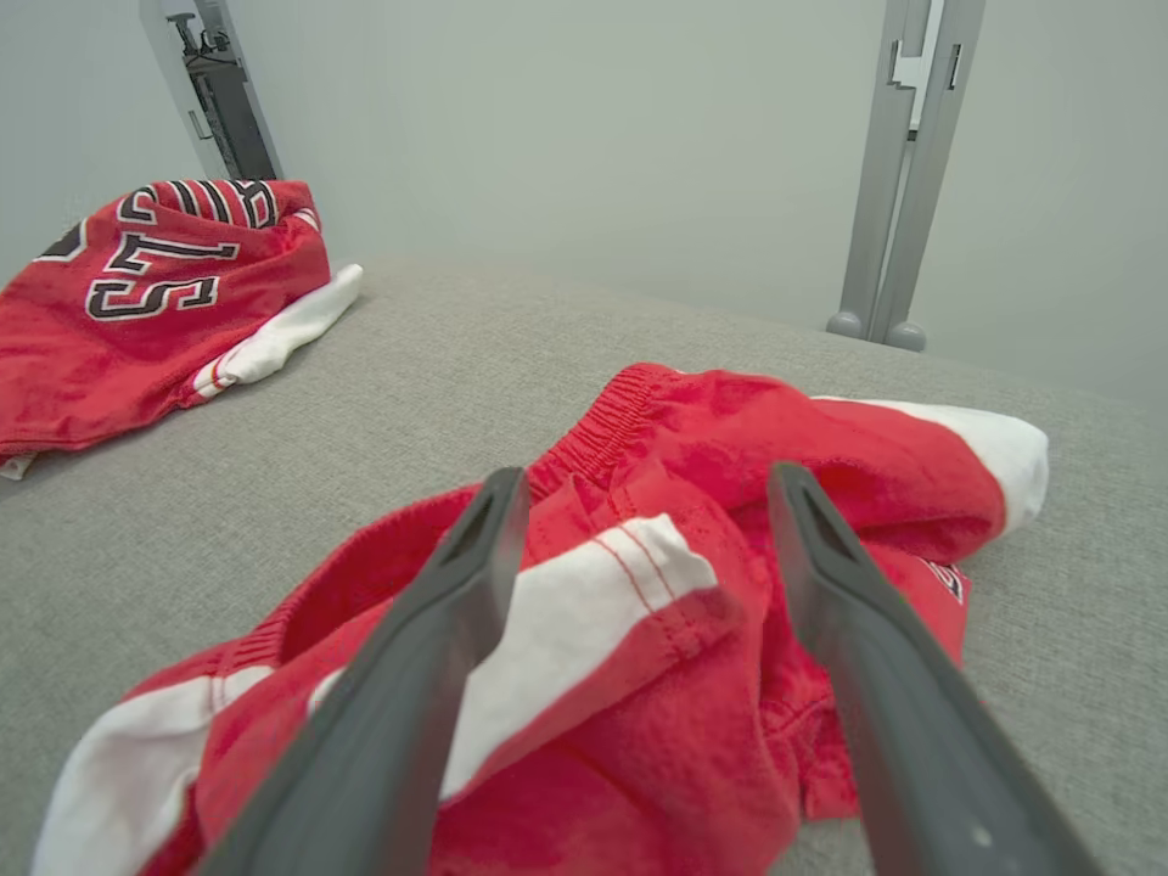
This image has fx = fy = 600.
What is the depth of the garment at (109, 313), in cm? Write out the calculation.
Physical size ≈ 11.6 cm
Edge pixels: (74, 227), (153, 421)
Size in pixels = √((153 - 74)² + (421 - 227)²) = 209 px
Depth = focal length × physical size / size in pixels = 600 × 11.6 / 209 = 33.3 cm
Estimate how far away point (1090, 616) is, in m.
0.195
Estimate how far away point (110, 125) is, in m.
0.672
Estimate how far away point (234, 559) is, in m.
0.240
